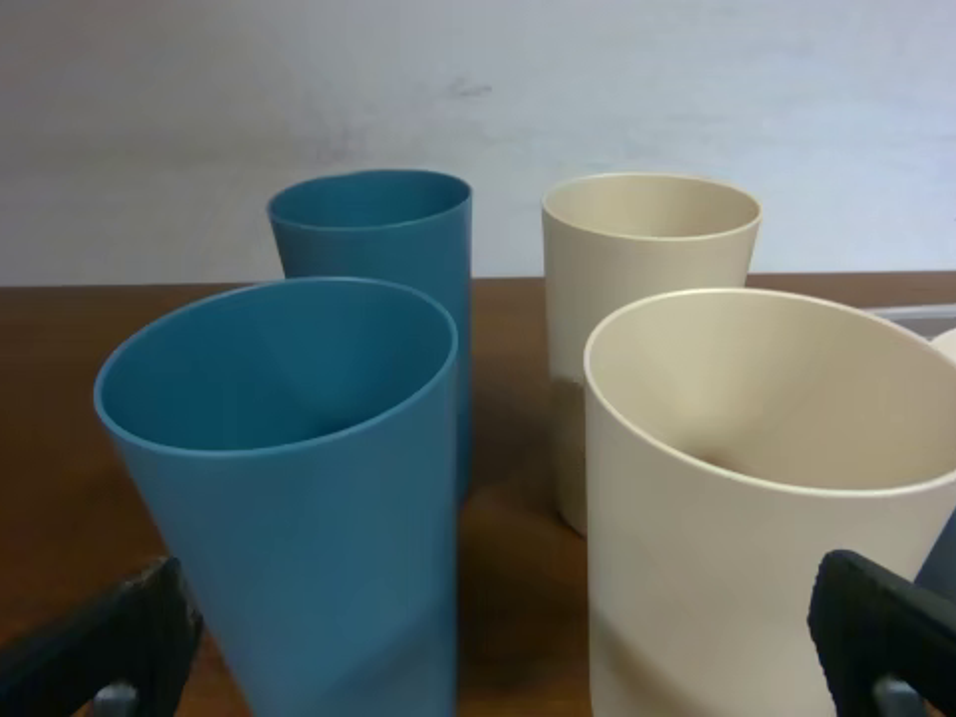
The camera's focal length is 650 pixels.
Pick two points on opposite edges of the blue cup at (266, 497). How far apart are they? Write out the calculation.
Actual size ~ 7.5 cm
Endpoints: (144, 497), (457, 497)
Size in pixels = 457 - 144 = 313 px
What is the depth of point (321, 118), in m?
0.56
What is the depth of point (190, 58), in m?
0.54
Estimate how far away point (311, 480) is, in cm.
13.4
